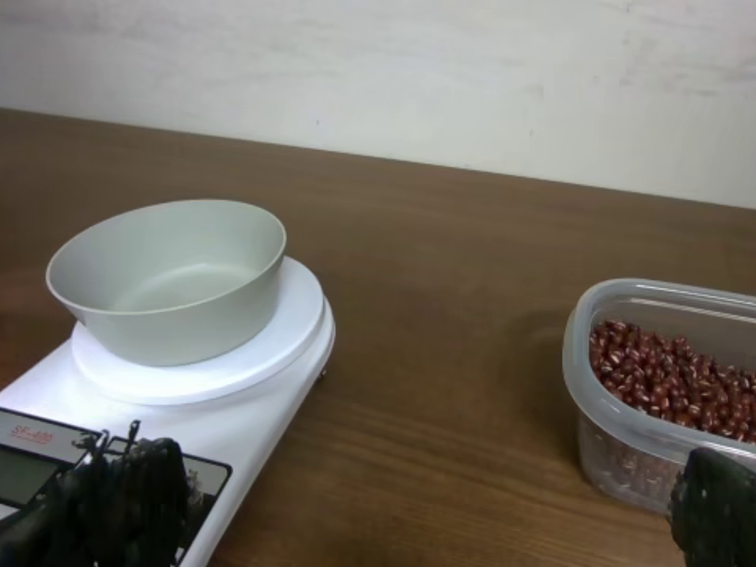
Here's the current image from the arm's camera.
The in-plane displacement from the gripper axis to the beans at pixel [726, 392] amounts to 145mm right and 86mm down.
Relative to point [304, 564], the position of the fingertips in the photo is higher.
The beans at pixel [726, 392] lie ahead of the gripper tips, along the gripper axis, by 139mm.
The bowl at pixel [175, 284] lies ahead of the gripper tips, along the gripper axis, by 227mm.
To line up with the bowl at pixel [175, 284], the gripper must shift left.
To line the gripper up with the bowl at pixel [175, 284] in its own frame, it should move 172mm left and 67mm down.
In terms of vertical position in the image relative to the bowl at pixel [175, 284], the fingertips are further down.
